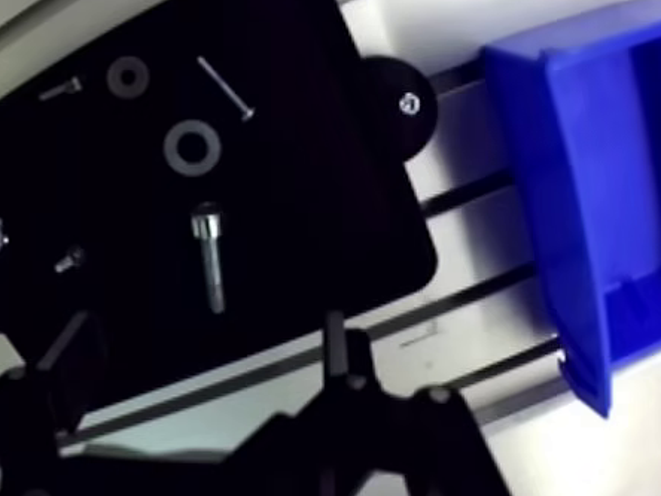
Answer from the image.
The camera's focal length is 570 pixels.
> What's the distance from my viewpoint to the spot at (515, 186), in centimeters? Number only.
24.6
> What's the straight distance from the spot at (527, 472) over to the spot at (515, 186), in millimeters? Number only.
176
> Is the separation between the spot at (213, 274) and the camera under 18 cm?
nope
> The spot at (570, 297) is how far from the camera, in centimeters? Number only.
21.8
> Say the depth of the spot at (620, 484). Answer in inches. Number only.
12.7
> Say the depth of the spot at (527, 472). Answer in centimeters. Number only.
30.8
